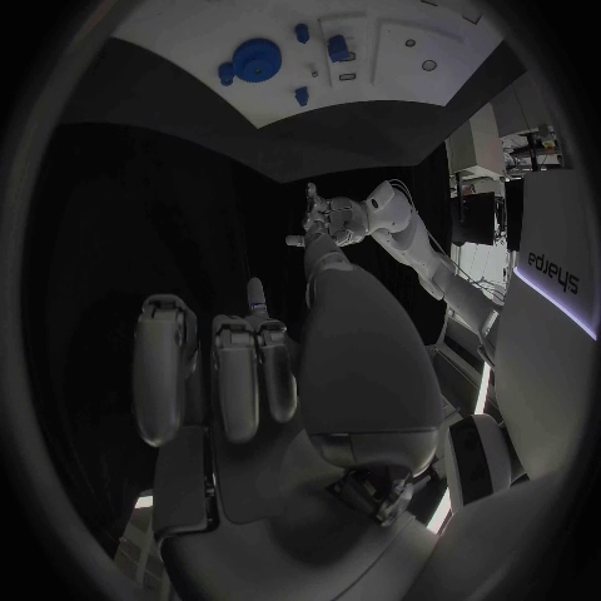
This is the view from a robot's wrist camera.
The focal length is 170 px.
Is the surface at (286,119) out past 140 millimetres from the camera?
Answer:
Yes.
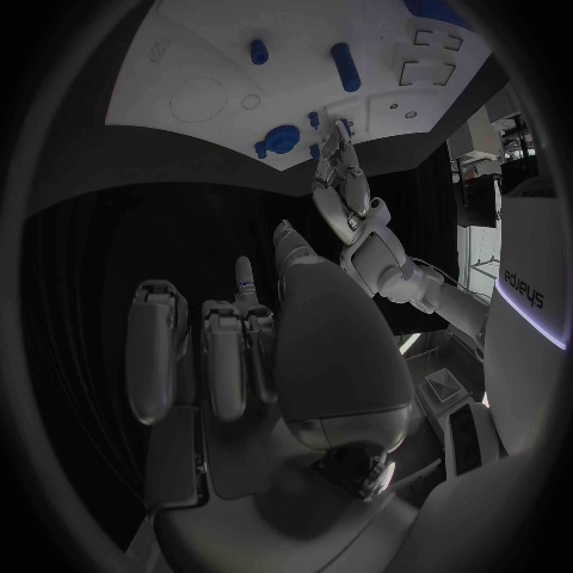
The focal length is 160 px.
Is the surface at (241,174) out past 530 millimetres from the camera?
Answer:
No.
